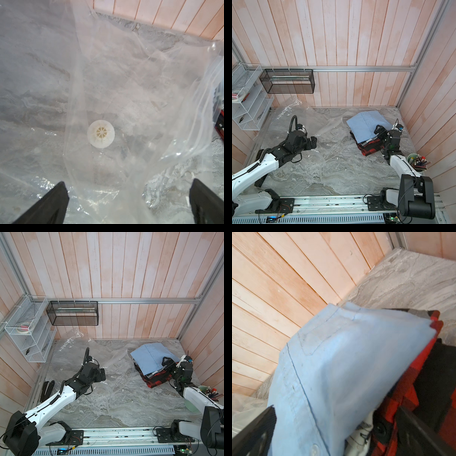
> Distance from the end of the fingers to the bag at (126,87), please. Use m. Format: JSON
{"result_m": 0.244}
